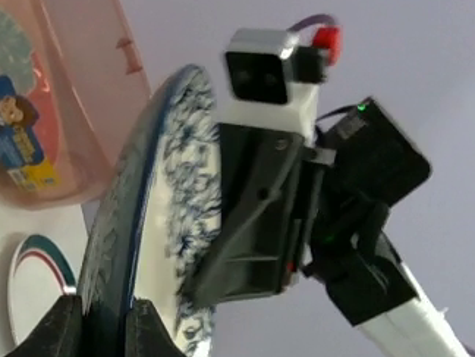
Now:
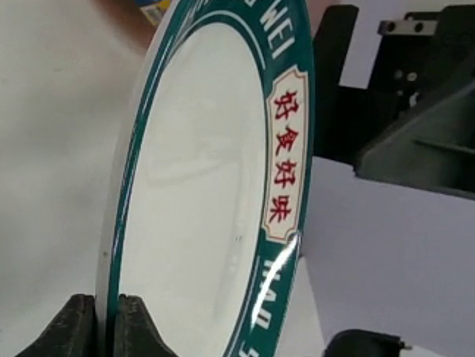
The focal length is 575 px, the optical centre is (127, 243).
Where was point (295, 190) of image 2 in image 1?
hidden
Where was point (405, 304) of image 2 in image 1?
out of view
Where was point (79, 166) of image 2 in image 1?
out of view
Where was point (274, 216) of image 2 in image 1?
hidden
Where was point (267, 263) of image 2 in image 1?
hidden
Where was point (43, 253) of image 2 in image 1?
out of view
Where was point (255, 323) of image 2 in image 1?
out of view
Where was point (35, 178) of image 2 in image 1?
out of view
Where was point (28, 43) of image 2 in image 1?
out of view
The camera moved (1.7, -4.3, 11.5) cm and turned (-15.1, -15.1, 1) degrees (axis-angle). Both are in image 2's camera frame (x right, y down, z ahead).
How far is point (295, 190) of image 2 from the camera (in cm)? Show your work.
Match in image 1: hidden, so can't triangulate
Depth by eye ≈ 28.3 cm
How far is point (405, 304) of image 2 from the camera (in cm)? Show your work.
Match in image 1: out of view, so can't triangulate
Depth by eye ≈ 80.4 cm
